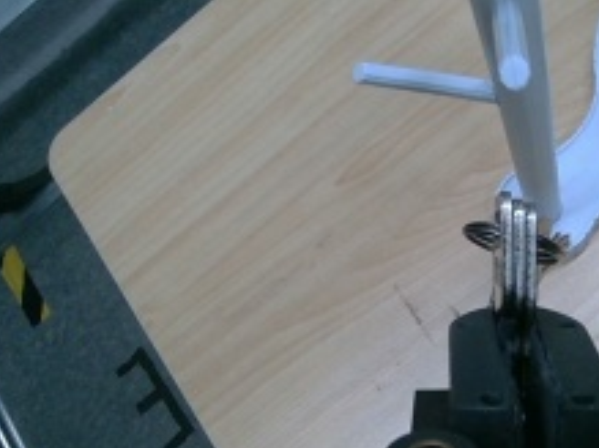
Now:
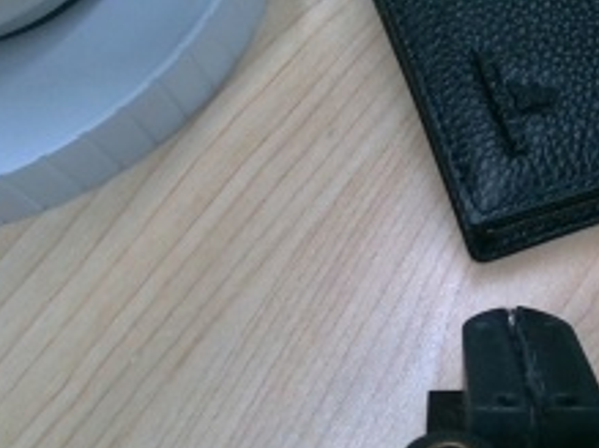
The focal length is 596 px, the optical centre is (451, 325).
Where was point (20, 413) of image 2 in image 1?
out of view
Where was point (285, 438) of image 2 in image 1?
out of view
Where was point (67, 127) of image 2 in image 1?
out of view
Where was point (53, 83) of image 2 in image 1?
out of view
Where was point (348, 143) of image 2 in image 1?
out of view
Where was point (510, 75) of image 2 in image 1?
out of view
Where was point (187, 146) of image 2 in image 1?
out of view
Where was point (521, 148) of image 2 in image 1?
out of view
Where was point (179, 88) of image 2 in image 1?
out of view
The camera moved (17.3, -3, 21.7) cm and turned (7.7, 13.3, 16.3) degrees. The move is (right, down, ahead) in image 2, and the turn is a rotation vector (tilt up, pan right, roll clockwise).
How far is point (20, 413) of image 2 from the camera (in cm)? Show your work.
In image 1: out of view, so can't triangulate
Estimated depth ≈ 13.0 cm
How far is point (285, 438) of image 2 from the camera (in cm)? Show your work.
In image 1: out of view, so can't triangulate
Estimated depth ≈ 12.6 cm
